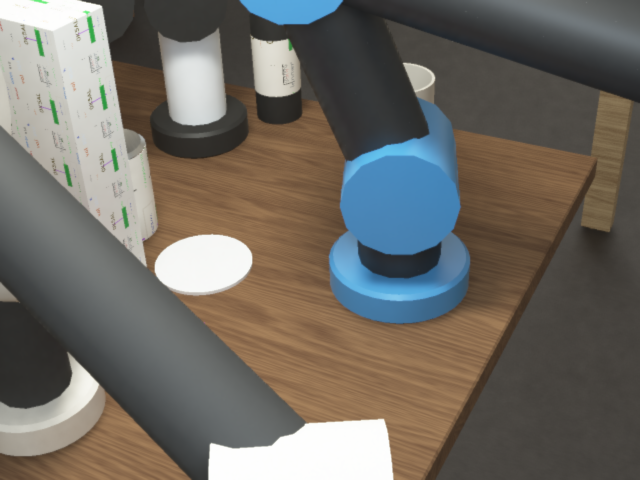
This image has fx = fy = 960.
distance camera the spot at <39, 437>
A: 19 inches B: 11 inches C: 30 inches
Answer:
C: 30 inches
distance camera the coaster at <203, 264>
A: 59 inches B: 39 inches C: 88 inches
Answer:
B: 39 inches
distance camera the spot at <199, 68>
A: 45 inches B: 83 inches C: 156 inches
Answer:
A: 45 inches
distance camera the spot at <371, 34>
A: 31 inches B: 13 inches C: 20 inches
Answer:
A: 31 inches
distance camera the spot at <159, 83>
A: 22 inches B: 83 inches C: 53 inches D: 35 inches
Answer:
C: 53 inches
